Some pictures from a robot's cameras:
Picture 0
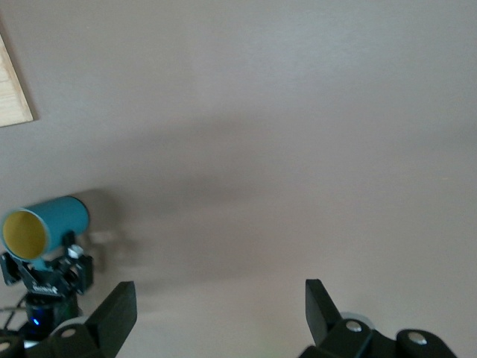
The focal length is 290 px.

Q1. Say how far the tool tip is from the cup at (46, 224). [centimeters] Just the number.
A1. 36.7

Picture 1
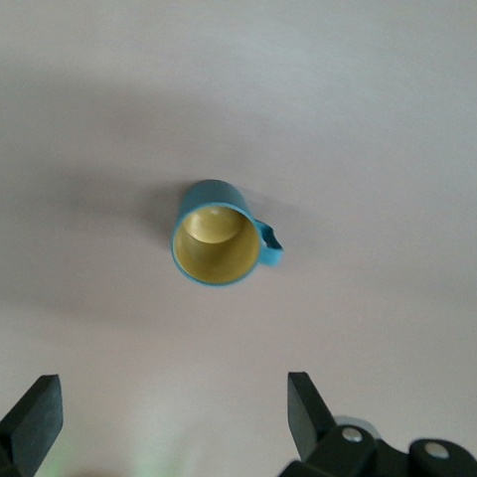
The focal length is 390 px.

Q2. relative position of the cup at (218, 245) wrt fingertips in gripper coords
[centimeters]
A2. right 3.4 / up 2.1 / forward 27.6

